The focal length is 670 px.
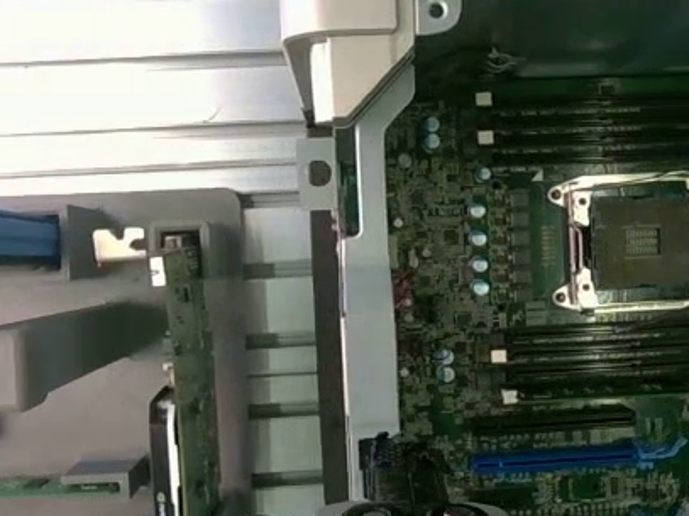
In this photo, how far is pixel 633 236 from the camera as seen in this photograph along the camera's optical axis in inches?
14.04

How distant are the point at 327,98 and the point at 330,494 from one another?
234 millimetres

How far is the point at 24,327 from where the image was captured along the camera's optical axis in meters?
0.244

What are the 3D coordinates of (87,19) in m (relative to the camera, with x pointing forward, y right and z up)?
(0.380, -0.144, 0.134)

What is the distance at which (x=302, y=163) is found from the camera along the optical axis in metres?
0.226

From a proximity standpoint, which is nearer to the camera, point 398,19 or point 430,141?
point 398,19

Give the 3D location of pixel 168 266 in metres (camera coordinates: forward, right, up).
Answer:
(0.297, -0.077, -0.004)

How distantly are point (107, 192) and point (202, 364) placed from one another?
0.389 feet

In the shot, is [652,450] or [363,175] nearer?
[363,175]

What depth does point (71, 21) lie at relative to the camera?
380 mm

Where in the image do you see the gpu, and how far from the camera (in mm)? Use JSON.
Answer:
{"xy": [187, 357], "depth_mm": 310}

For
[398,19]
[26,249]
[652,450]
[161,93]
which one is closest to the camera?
[398,19]

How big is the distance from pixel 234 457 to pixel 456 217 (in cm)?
18.2

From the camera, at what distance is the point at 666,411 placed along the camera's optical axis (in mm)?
359

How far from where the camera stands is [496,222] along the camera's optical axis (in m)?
0.358

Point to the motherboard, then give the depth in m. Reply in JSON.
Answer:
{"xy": [632, 357], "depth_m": 0.357}

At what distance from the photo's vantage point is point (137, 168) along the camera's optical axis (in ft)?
1.248

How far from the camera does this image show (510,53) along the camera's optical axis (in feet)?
0.992

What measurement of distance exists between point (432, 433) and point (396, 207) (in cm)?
12.5
